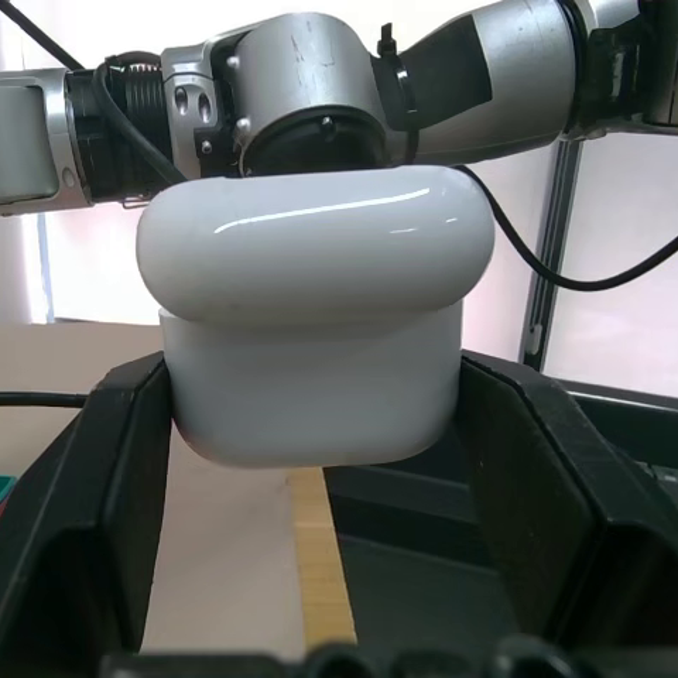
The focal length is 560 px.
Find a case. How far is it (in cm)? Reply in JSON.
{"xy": [311, 318], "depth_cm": 8.0}
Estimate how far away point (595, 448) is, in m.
0.065
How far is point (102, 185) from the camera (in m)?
0.244
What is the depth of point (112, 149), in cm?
23.6
